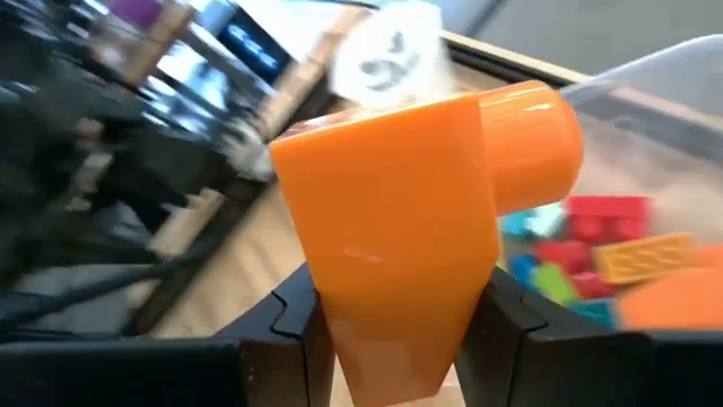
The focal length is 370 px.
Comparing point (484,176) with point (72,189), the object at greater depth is point (72,189).
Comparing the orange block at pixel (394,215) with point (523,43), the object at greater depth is point (523,43).
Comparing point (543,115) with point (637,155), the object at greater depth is point (637,155).
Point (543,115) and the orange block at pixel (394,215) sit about 5 cm from each other.
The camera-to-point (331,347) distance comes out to 9 cm.
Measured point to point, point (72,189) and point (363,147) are 30 cm apart.
